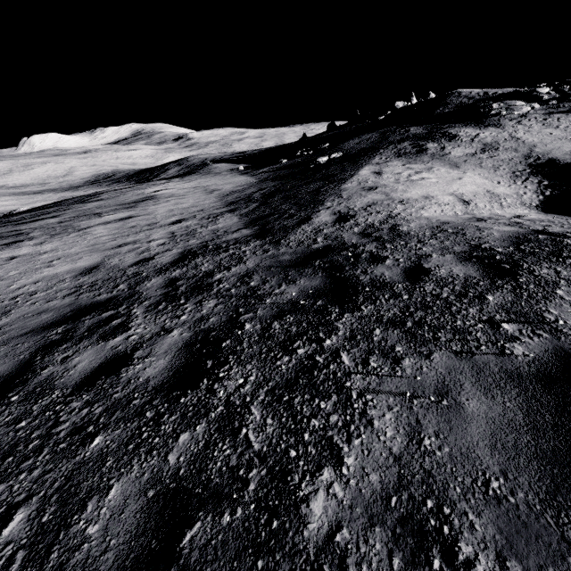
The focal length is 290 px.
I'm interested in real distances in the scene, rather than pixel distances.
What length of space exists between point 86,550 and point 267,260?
4557 millimetres

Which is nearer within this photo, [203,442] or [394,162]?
[203,442]

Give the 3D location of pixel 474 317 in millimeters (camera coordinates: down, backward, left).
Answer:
(333, -2998, -1982)

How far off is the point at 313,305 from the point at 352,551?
2.54m

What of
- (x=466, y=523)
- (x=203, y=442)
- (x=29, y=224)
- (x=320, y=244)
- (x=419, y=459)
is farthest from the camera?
(x=29, y=224)

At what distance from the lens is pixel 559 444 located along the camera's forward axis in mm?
1718

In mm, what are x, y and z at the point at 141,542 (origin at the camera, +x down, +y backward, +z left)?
(1427, -1583, 799)

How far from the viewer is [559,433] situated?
1.78 m

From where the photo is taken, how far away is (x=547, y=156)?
1345 cm

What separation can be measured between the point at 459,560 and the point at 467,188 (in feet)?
36.7

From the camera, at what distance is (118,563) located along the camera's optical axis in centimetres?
151

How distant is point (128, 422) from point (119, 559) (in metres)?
1.02

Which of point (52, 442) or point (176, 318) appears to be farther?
point (176, 318)

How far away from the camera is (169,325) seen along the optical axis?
12.6ft

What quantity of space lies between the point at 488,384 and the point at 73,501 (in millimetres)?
3016

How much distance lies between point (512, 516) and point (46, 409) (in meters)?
3.61

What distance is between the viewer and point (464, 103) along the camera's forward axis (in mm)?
27109

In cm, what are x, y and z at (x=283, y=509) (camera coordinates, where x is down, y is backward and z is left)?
(128, -162, 1)

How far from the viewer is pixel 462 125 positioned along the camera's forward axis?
21.1 metres

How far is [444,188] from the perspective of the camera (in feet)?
31.9

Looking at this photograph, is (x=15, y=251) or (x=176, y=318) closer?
(x=176, y=318)

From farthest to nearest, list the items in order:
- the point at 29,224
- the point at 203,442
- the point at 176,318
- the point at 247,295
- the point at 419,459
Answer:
the point at 29,224 → the point at 247,295 → the point at 176,318 → the point at 203,442 → the point at 419,459

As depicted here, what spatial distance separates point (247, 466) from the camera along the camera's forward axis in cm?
189
